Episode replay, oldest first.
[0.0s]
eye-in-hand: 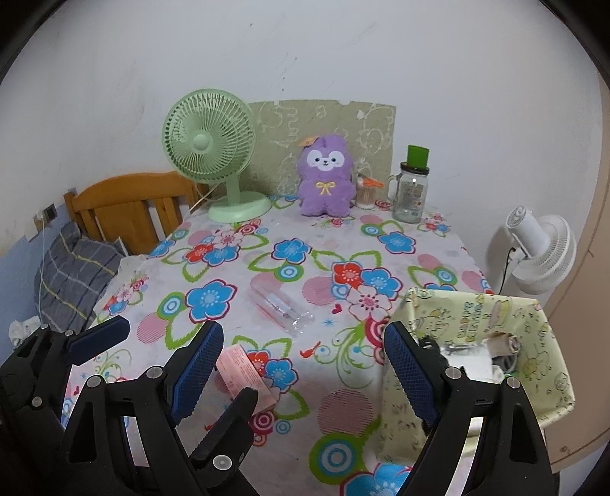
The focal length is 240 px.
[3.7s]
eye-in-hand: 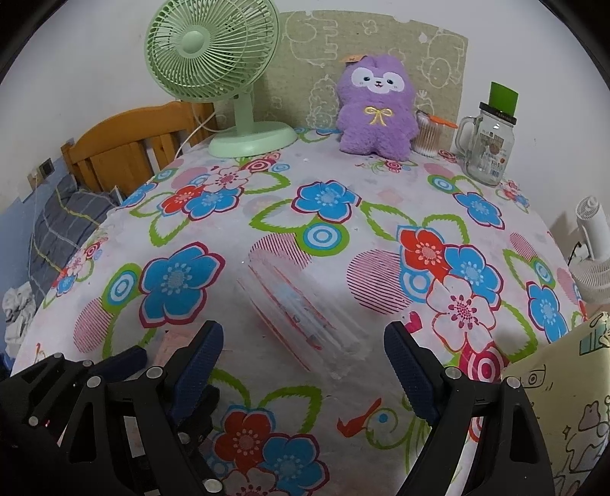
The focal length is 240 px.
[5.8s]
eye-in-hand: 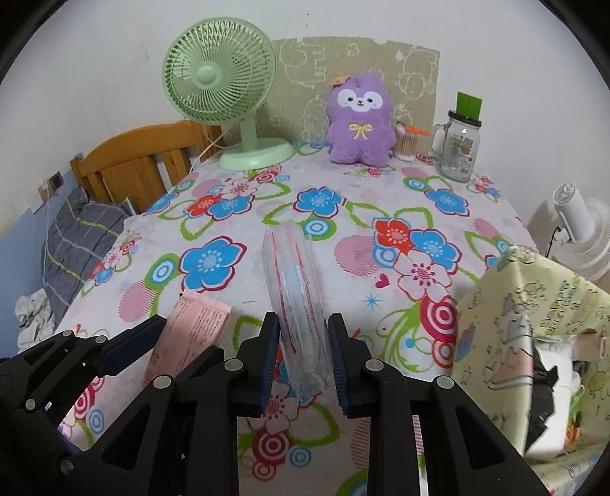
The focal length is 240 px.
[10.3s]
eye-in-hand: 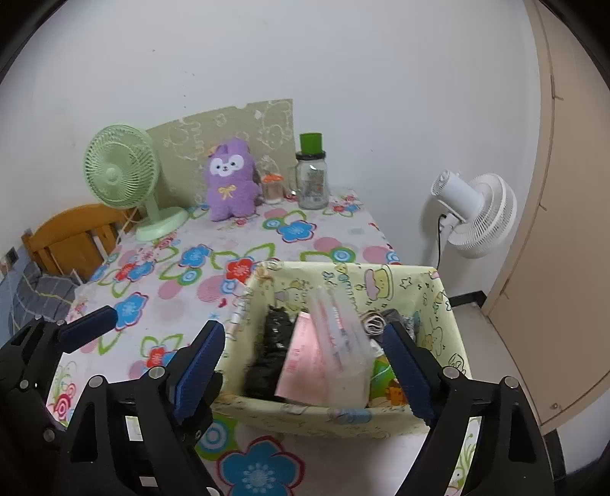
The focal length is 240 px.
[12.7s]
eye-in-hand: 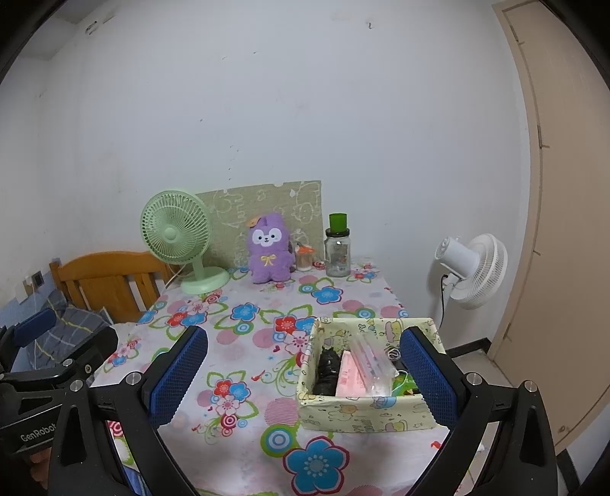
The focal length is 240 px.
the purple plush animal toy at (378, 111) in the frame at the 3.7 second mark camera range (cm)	29.6
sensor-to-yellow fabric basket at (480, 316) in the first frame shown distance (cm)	20.2
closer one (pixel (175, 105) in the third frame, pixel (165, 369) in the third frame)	pixel (165, 369) in the third frame
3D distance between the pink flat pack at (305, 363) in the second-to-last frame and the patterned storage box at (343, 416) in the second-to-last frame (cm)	6.8
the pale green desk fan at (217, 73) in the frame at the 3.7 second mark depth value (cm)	22.6
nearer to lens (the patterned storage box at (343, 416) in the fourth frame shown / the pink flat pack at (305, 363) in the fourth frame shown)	patterned storage box
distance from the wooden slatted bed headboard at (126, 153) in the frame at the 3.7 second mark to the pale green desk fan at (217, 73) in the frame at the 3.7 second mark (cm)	58.9
